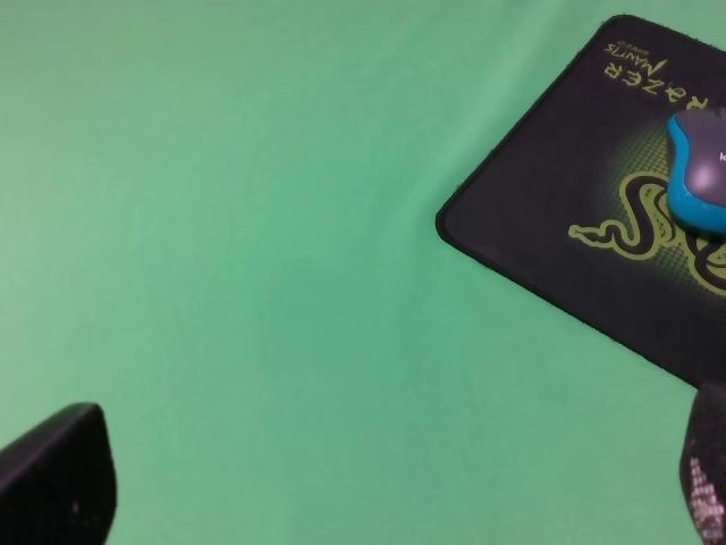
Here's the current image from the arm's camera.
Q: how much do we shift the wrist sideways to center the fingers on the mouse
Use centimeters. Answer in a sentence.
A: Seen from the wrist camera, the mouse is offset from the fingertips by 19.7 cm right.
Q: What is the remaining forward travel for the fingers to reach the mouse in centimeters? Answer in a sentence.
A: The along-axis distance from the fingertips to the mouse works out to 31.7 cm.
